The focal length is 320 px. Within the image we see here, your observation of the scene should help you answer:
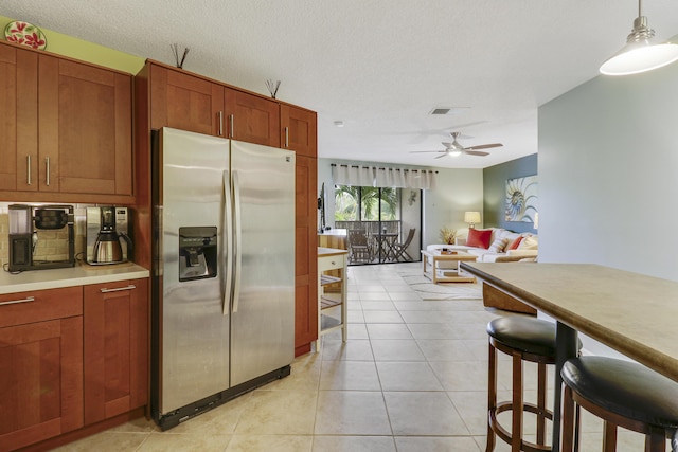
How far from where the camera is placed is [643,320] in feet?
2.51

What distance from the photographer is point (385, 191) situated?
315 inches

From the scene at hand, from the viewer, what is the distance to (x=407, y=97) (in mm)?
3303

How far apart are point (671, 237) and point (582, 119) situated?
131 centimetres

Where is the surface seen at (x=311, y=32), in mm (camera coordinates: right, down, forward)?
(-178, -1278, 2107)

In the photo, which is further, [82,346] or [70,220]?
[70,220]

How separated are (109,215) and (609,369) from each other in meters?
2.62

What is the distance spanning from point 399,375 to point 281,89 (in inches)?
108

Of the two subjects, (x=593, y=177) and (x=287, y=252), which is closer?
(x=287, y=252)

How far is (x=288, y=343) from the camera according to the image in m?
2.42

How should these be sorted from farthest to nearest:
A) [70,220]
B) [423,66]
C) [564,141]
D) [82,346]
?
1. [564,141]
2. [423,66]
3. [70,220]
4. [82,346]

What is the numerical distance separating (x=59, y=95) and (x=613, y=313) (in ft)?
8.81

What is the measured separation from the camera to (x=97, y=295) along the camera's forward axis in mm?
1747

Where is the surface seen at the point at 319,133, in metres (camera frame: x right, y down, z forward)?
(-0.30, -1.40, 4.85)

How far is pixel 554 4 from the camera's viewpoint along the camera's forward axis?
1835 mm

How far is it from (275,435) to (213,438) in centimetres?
34

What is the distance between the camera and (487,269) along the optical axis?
1.43 m

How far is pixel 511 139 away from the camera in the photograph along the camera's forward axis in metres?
5.14

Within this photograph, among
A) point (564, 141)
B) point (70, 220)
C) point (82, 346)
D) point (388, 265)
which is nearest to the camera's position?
point (82, 346)

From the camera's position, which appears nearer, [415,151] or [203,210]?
[203,210]

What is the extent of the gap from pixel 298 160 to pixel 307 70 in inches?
29.6

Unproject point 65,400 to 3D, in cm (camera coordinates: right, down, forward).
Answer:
(-143, 91, 167)

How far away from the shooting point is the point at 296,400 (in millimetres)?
2141
